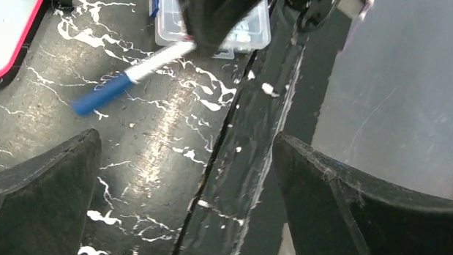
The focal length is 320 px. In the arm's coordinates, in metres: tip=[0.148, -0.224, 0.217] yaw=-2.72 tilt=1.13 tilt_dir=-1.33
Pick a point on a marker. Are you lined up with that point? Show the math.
Marker: pixel (99, 97)
Spot straight below the gripper: (118, 153)
Gap right in the picture: about -0.034 m
Gap up in the picture: about 0.031 m
Picture right, in the arm's axes = (cos(yaw), sin(yaw)) = (cos(-2.72), sin(-2.72)) = (-0.912, -0.409)
Picture up, in the arm's axes = (-sin(yaw), cos(yaw)) = (0.409, -0.912)
Move = gap right * picture right + gap up * picture up = -0.034 * (-0.912, -0.409) + 0.031 * (0.409, -0.912) = (0.044, -0.014) m
New position = tip + move = (0.148, -0.224) + (0.044, -0.014) = (0.192, -0.238) m
Distance to move = sqrt(0.044^2 + (-0.014)^2) = 0.046 m
Lined up (within 0.02 m)? 0.046 >= 0.02, so no
